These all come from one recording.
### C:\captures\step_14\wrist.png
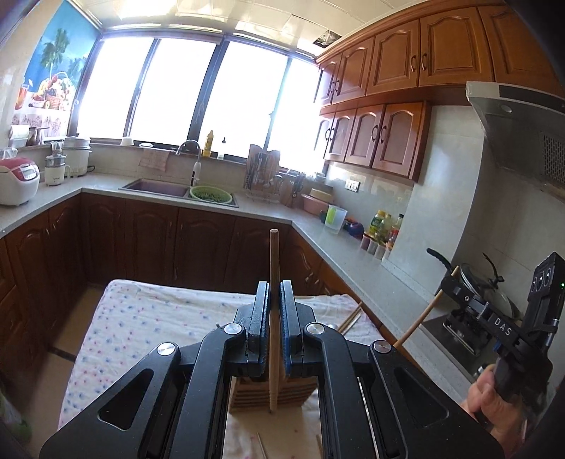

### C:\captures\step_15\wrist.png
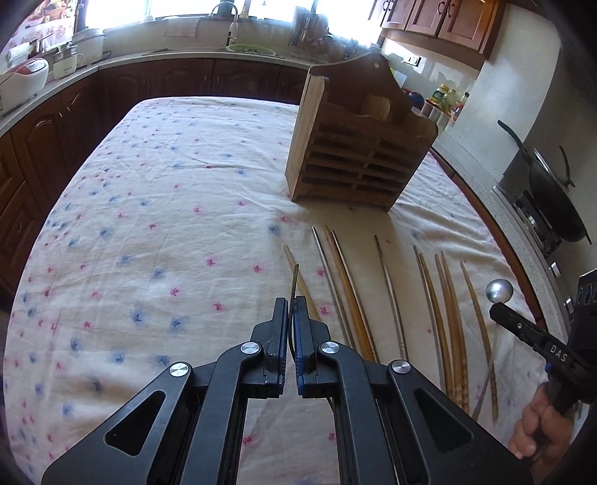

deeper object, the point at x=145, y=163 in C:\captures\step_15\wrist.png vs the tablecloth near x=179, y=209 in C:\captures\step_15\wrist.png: the point at x=145, y=163 in C:\captures\step_15\wrist.png
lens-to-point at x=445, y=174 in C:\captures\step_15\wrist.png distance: 493 mm
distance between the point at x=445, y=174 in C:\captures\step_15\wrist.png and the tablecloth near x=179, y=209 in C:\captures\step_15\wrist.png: 623 mm
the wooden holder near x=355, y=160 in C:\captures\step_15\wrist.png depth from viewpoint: 223 mm
